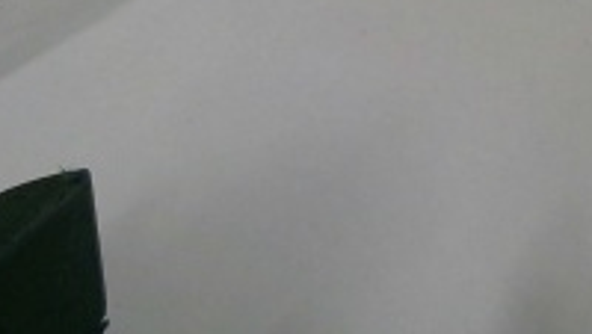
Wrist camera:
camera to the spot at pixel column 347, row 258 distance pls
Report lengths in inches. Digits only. 5.7
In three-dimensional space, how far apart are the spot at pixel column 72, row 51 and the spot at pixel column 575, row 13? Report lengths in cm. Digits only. 15.6
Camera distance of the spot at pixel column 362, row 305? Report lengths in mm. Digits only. 139
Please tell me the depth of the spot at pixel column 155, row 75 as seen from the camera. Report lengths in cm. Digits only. 17.8
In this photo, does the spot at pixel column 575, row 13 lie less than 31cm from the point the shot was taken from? yes
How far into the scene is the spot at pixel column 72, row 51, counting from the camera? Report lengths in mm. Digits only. 182
